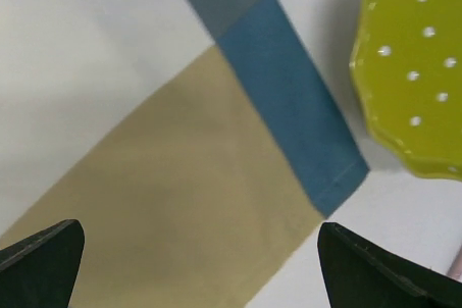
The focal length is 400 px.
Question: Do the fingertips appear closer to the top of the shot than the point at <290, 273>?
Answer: yes

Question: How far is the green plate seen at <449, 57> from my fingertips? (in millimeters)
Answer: 259 millimeters

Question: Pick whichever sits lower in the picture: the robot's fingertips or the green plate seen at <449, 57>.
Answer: the robot's fingertips

